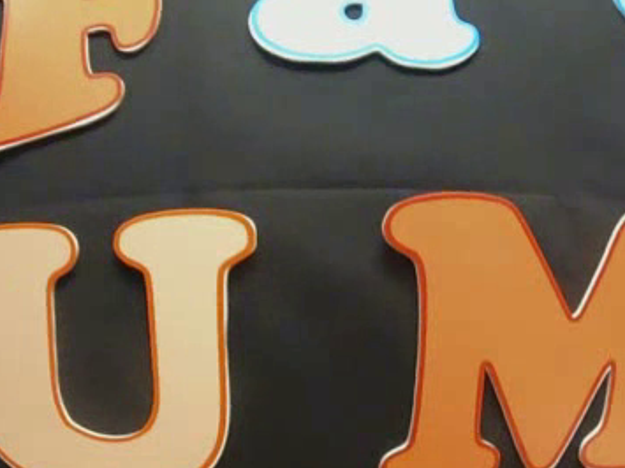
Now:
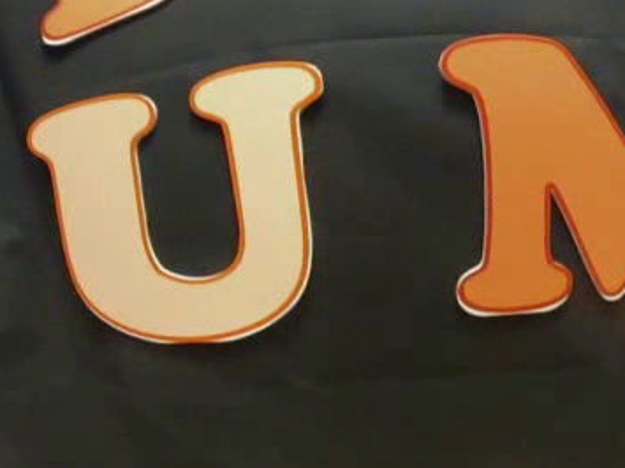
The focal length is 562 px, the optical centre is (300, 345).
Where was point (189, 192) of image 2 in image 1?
[105, 342]
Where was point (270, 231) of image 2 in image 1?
[186, 396]
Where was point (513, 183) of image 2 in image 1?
[447, 361]
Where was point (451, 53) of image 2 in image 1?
[396, 213]
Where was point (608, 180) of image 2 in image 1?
[547, 356]
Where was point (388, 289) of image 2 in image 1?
[305, 461]
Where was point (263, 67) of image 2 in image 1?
[195, 214]
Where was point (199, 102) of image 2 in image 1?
[124, 246]
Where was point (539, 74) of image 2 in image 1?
[487, 240]
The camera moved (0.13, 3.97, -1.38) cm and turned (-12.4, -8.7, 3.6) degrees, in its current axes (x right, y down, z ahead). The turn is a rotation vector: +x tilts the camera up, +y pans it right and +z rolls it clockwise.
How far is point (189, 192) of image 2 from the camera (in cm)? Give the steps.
Match in image 1: (105, 342)
Lens distortion: too large to triangulate
Depth ≈ 31.4 cm
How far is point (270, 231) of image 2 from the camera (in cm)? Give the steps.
Match in image 1: (186, 396)
Lens distortion: too large to triangulate
Depth ≈ 31.0 cm
